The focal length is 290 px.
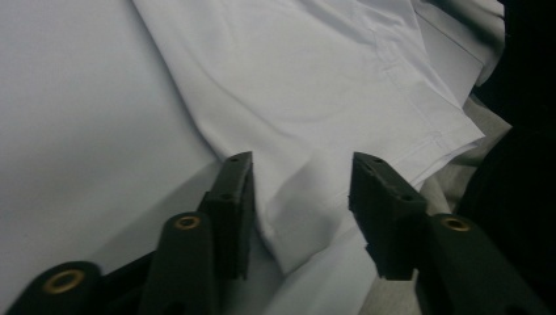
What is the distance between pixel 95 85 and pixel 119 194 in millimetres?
44

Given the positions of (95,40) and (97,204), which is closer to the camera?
(97,204)

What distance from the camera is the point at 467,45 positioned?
27.6cm

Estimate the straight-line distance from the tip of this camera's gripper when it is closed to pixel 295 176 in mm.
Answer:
14

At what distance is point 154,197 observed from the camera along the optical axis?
0.097 m

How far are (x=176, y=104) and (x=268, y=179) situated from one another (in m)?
0.049

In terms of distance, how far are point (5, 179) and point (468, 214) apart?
350 millimetres

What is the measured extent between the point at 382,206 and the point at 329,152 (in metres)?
0.064

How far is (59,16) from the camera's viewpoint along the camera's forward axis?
113 millimetres

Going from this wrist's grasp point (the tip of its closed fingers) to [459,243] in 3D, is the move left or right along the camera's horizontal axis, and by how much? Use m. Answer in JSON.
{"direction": "right", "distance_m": 0.029}

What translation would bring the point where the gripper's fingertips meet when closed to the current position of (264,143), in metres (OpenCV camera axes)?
(-0.016, -0.014, 0.014)

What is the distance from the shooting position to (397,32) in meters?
0.216

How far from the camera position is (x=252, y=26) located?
157 millimetres

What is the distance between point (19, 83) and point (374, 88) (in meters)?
0.171

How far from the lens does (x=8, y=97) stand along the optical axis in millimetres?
93

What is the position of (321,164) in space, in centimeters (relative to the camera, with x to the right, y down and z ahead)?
(2.1, 0.3, 13.5)

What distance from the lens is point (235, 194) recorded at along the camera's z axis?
7.2cm

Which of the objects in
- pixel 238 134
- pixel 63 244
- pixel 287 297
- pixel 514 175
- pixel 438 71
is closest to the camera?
pixel 63 244

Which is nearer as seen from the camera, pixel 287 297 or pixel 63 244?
pixel 63 244

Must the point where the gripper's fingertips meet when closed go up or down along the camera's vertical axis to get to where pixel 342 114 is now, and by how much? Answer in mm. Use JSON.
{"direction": "up", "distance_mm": 31}

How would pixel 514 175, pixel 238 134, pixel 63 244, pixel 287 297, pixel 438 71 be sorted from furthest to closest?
pixel 514 175, pixel 438 71, pixel 238 134, pixel 287 297, pixel 63 244

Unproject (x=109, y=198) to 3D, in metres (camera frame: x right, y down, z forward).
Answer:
(-0.055, 0.013, 0.092)

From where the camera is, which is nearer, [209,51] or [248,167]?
[248,167]

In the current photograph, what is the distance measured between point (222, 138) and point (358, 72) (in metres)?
0.105

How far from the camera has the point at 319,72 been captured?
164mm

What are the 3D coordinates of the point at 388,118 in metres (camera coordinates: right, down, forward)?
(0.067, -0.024, 0.172)

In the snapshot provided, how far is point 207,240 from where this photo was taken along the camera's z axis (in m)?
0.059
